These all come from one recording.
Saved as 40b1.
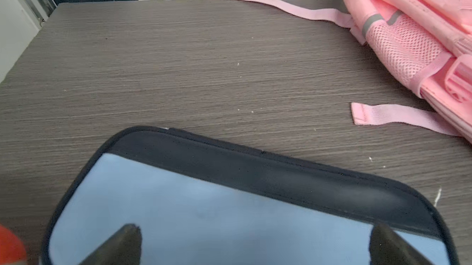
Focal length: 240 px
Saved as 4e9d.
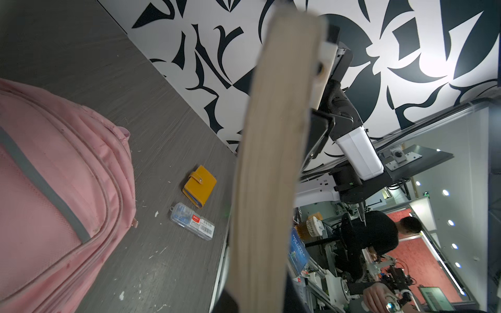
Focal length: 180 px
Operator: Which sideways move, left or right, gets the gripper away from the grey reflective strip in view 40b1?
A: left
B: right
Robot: A
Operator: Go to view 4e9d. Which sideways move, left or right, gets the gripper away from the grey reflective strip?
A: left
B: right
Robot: B
